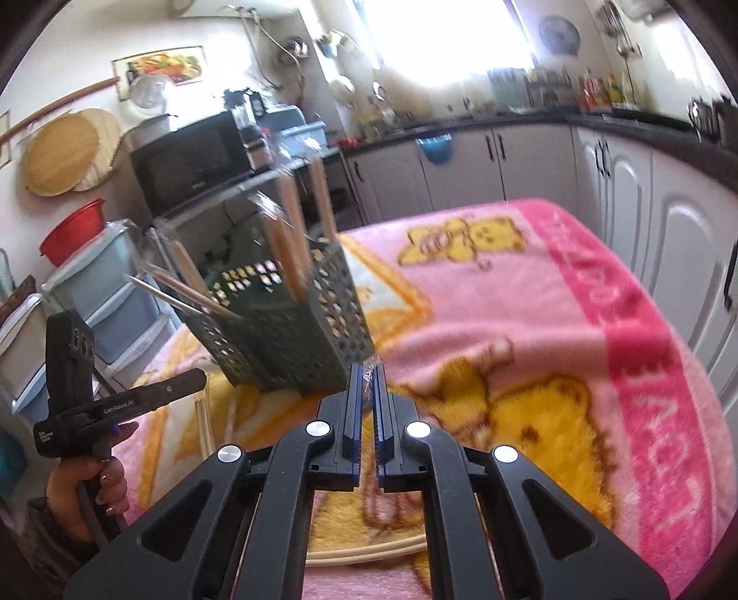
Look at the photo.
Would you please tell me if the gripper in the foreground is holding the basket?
No, the gripper in the foreground is not holding the basket.
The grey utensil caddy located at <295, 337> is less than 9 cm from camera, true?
No.
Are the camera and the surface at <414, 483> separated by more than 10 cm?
No.
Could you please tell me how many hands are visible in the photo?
One hand
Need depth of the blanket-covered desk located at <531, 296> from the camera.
27.4 cm.
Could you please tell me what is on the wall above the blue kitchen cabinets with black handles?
The kitchen cabinets with black handles are actually white, not blue.
